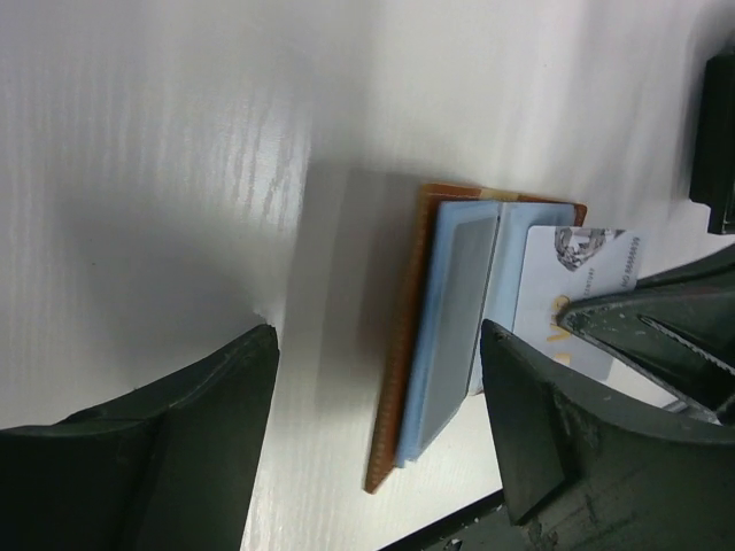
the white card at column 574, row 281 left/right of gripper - right
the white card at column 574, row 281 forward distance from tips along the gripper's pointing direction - 2.1 in
